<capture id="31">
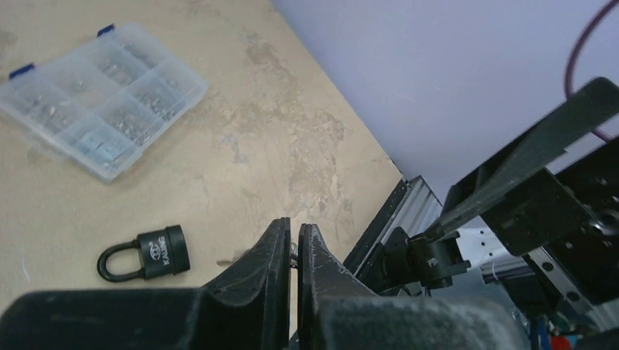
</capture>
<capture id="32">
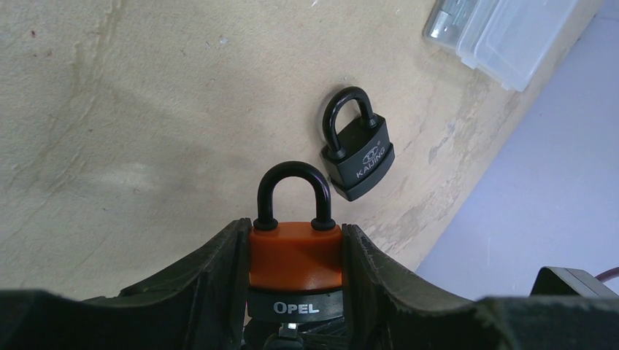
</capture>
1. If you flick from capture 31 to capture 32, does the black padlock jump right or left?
Right.
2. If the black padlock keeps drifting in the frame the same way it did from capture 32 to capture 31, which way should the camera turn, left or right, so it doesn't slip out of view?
Left.
